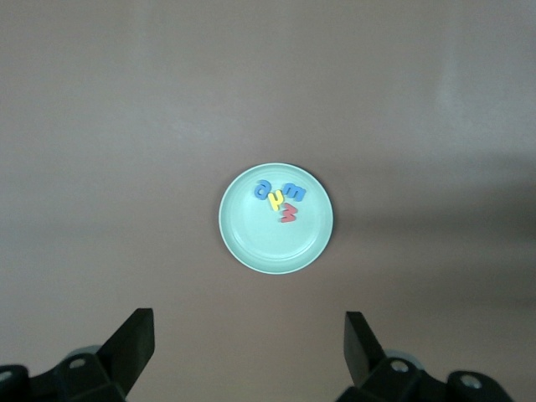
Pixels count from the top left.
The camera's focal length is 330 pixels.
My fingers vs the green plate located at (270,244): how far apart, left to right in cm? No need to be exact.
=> 1 cm right
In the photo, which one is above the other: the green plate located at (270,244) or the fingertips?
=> the green plate located at (270,244)
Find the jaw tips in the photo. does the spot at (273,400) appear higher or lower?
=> lower
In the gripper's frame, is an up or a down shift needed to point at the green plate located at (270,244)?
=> down
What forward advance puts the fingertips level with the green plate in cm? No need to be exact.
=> 43 cm
